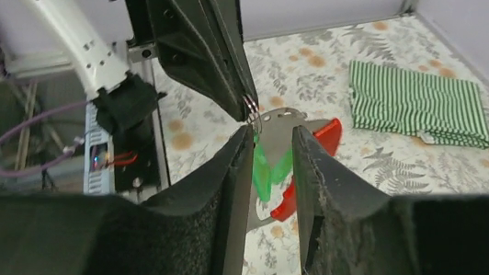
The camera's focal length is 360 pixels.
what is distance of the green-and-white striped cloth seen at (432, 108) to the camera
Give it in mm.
724 mm
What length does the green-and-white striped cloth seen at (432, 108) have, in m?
0.267 m
